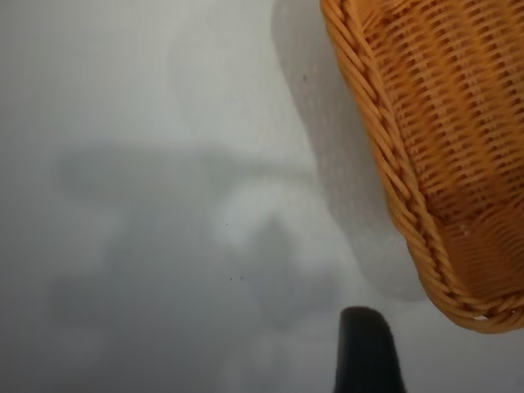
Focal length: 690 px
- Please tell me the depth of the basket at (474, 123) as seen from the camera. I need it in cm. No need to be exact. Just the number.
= 39
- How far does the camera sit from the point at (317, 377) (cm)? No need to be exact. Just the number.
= 40
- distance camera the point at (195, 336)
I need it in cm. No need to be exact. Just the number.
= 39
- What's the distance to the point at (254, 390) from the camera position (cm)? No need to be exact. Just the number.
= 40
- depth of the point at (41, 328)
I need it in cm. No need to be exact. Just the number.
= 38
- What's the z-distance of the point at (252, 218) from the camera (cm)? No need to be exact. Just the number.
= 40
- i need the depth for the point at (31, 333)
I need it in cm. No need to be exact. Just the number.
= 38
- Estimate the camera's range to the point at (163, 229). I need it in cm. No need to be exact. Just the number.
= 39
